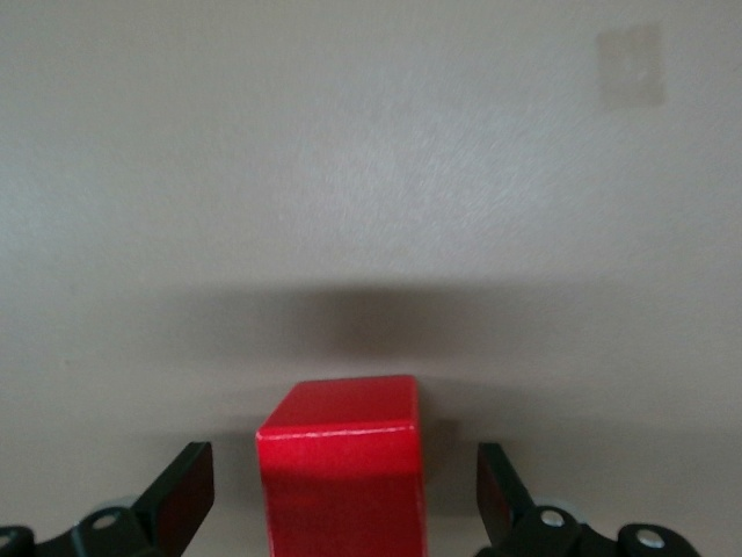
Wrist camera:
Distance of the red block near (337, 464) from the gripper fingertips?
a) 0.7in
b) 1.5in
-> b
